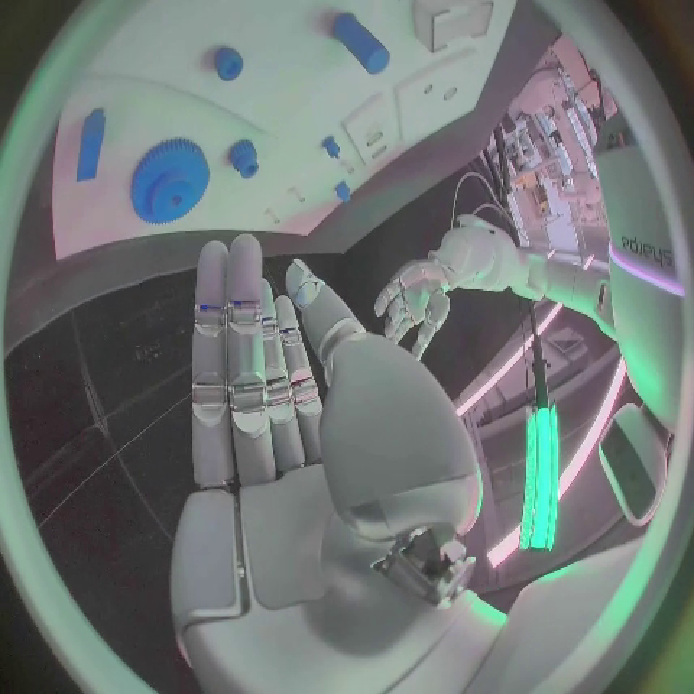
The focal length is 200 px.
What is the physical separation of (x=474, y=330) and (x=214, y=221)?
137.5 cm

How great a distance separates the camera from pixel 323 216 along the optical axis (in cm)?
35.3

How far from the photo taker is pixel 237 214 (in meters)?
0.190

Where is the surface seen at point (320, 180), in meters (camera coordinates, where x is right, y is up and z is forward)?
(-0.028, 0.186, 0.234)

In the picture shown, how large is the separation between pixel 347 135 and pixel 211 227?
177mm

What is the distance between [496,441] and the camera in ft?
6.933

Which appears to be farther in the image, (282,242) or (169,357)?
(169,357)

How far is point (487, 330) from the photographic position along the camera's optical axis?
108.9 cm

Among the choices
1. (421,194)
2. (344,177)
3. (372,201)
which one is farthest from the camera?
(421,194)

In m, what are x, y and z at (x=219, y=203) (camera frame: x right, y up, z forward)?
(-0.121, 0.115, 0.153)

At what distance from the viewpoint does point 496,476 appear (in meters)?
1.851

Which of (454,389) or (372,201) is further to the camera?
(454,389)

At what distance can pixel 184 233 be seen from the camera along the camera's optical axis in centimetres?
15.0

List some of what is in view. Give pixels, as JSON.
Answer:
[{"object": "board", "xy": [132, 103]}, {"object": "gear", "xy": [169, 181]}]

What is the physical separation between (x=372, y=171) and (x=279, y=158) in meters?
0.200

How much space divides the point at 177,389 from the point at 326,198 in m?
0.644

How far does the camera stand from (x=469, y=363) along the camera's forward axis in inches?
45.61

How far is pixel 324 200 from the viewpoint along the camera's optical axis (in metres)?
0.295
